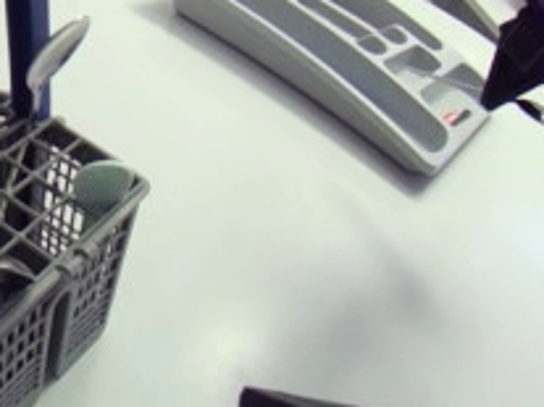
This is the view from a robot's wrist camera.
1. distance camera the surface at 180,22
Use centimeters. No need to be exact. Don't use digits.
Sixty-four centimetres
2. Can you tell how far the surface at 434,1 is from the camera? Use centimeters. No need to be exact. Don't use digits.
One hundred thirty-seven centimetres
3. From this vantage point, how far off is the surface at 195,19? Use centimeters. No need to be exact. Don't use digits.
Sixty-four centimetres
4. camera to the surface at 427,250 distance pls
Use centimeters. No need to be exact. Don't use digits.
Fifty centimetres
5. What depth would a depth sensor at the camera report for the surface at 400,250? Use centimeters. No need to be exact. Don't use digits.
Forty-nine centimetres
